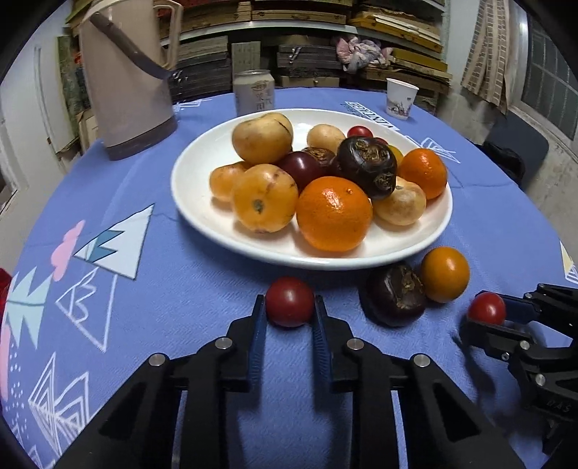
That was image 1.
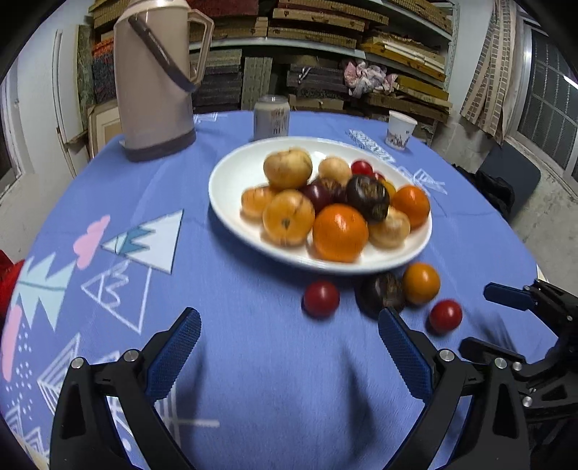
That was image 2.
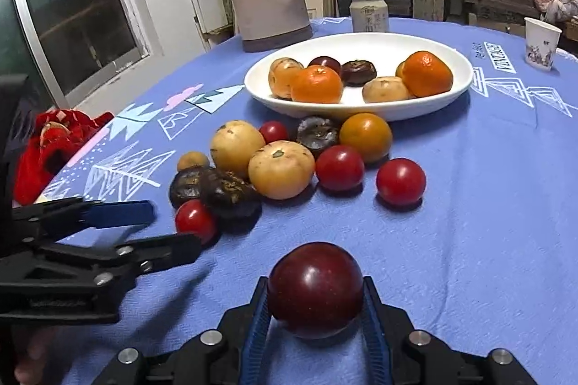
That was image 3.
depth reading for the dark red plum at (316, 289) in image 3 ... 97 millimetres
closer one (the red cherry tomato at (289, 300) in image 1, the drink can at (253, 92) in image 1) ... the red cherry tomato
